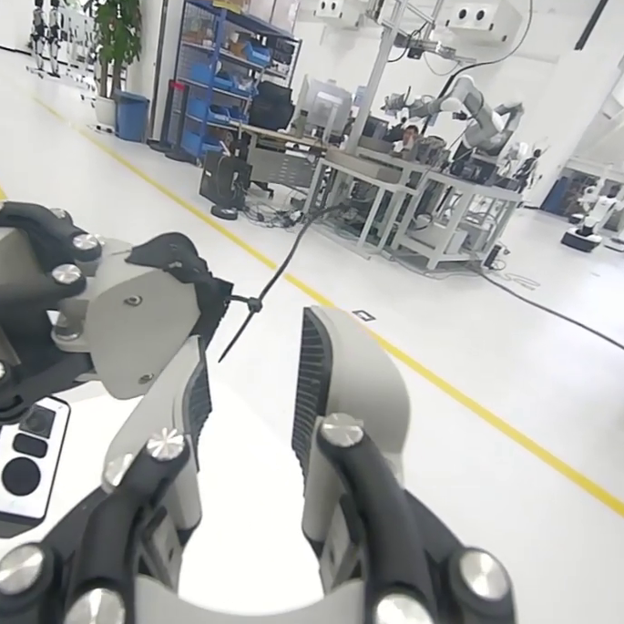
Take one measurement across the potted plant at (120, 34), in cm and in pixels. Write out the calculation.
Physical span ≈ 50.4 cm
Endpoints: (96, 36), (141, 34)
Span in the image = √((141 − 96)² + (36 − 34)²) = 45 px
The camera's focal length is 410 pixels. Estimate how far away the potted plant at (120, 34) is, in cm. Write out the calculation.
Depth = focal length × physical span ÷ span in the image = 410 × 50.4 ÷ 45 = 459.2 cm
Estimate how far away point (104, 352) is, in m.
0.128
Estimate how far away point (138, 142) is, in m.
5.104
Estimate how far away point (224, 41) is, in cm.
451.2
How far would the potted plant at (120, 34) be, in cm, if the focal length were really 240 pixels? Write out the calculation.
Depth = focal length × physical span ÷ span in the image = 240 × 50.4 ÷ 45 = 268.8 cm
